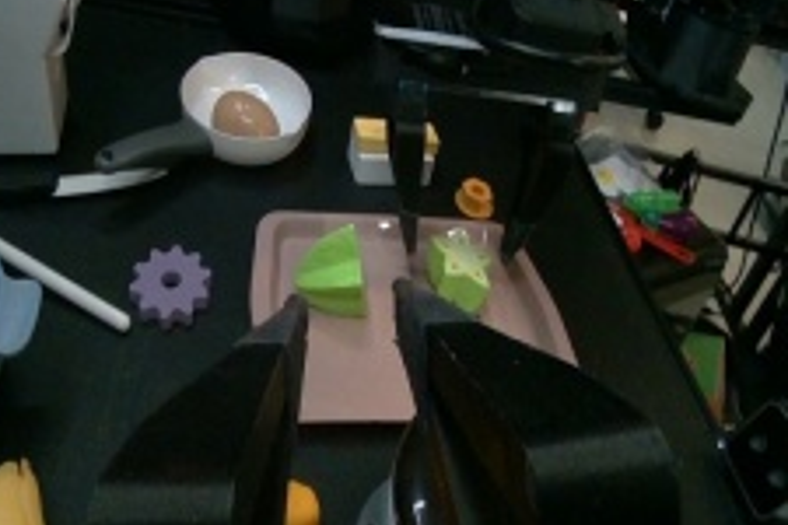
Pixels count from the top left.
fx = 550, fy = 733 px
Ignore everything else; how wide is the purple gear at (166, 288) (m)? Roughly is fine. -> 0.05 meters
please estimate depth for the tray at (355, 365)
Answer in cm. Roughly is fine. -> 36 centimeters
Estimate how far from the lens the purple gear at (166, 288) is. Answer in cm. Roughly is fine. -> 36 centimeters
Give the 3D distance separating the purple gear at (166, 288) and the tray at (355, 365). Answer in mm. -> 130 millimeters
